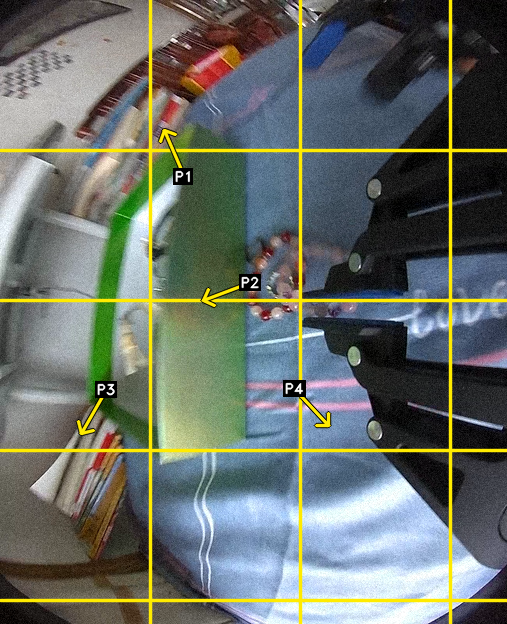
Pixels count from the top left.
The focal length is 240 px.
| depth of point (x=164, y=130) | 36cm |
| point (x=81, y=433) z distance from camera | 27cm |
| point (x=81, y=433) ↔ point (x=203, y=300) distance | 34cm |
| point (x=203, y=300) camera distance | 15cm |
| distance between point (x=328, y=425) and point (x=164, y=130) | 55cm |
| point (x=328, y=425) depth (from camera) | 13cm |
